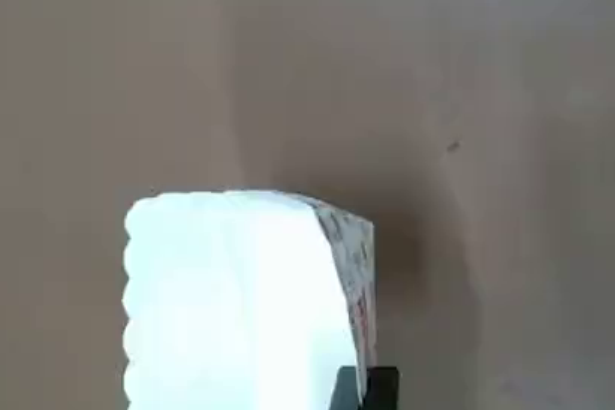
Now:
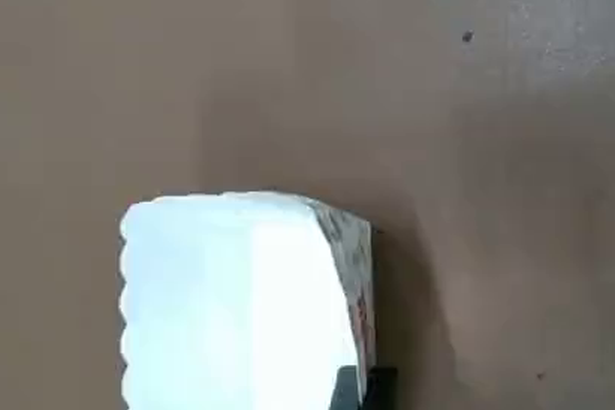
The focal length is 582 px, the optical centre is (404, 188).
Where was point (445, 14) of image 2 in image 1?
[441, 123]
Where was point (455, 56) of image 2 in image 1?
[450, 154]
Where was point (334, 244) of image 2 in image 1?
moved
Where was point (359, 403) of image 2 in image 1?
on the gripper
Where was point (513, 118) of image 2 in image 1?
[494, 203]
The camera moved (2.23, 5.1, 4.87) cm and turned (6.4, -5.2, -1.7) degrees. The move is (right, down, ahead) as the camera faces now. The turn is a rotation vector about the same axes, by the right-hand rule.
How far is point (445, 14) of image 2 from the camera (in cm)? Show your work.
Same point in image 1: (441, 123)
Lens distortion: small
Without the rotation = (441, 123) rotated by (-6.4, 5.2, 1.7) degrees = (495, 190)
Disparity in y = 190 − 14 = 176 px
Pixels from centre = 190 − 188 = 2 px
Depth = (focal length × move down − pixels from centre × move ahead) / disparity = (582 × 5.1 − 2 × 4.87) / 176 = (2968.2 − 9.74) / 176 = 2958.46 / 176 = 16.8 cm
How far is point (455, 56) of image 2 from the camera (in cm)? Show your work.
Same point in image 1: (450, 154)
Lens distortion: small
Without the rotation = (450, 154) rotated by (-6.4, 5.2, 1.7) degrees = (504, 221)
Disparity in y = 221 − 56 = 165 px
Pixels from centre = 221 − 188 = 33 px
Depth = (focal length × move down − pixels from centre × move ahead) / disparity = (582 × 5.1 − 33 × 4.87) / 165 = (2968.2 − 160.71) / 165 = 2807.49 / 165 = 17.0 cm
